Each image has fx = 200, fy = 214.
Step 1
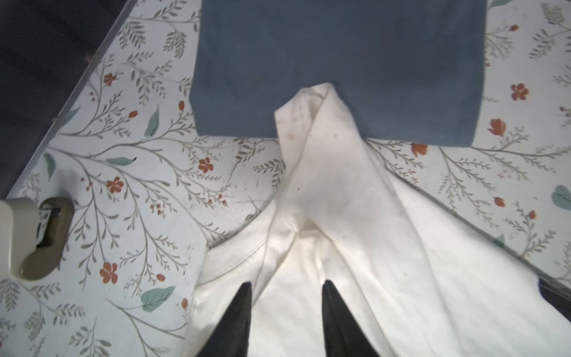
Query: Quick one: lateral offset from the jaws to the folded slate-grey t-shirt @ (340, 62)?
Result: From here, 4.8 centimetres to the right.
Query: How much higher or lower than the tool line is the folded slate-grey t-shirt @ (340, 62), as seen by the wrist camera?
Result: Approximately 9.4 centimetres up.
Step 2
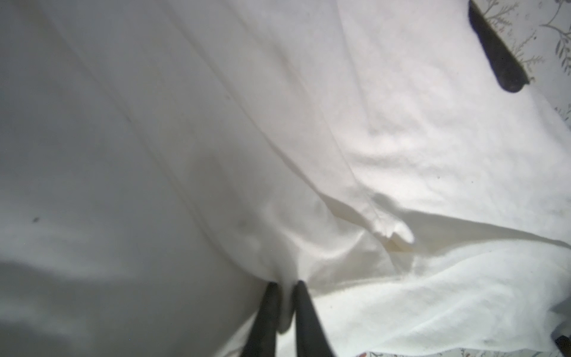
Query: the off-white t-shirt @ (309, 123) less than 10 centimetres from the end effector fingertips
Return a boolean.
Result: true
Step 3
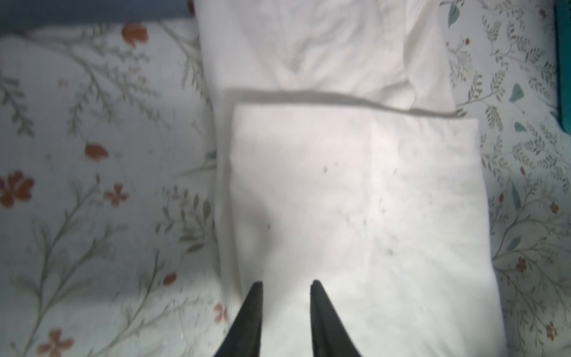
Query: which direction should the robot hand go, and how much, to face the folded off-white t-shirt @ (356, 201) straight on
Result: About 4.9 centimetres to the right and 1.4 centimetres up.
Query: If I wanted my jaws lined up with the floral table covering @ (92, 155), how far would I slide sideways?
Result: It comes to 11.1 centimetres to the left.
